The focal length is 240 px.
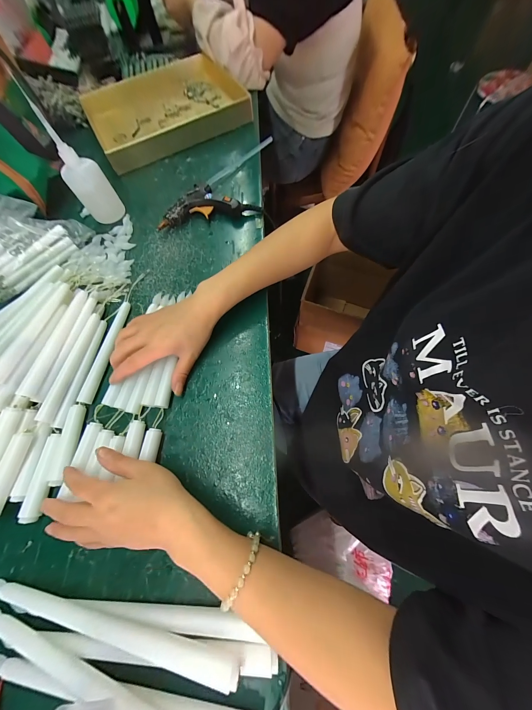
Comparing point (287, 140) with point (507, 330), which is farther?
point (287, 140)

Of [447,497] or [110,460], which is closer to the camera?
[447,497]

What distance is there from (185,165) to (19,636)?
0.674 metres

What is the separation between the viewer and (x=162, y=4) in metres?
0.581

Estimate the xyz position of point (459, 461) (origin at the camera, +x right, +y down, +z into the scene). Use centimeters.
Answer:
(15.2, 8.3, 19.0)

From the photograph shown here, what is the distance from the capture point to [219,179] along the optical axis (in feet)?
1.481

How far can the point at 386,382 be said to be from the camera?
0.311 metres

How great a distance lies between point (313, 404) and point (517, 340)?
0.355 metres

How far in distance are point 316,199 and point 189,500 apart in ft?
3.698

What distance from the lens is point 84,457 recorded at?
26.8 cm

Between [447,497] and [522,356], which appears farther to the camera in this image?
[447,497]

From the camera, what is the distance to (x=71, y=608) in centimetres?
22.1

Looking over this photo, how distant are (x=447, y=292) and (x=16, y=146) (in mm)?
601

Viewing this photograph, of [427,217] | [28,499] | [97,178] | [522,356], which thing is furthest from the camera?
[97,178]

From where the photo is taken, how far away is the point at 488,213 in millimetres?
181

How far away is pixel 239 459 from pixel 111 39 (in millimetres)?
1182

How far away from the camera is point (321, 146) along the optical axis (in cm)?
88.2

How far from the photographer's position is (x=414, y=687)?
15.0cm

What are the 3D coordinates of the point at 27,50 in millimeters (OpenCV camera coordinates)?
(-629, -802, 638)

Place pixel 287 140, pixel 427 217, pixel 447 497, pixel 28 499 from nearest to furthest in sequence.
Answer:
1. pixel 447 497
2. pixel 427 217
3. pixel 28 499
4. pixel 287 140

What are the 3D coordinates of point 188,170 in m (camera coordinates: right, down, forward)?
(-0.150, -0.358, 0.468)

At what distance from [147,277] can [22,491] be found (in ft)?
1.001

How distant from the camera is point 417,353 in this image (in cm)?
23.8
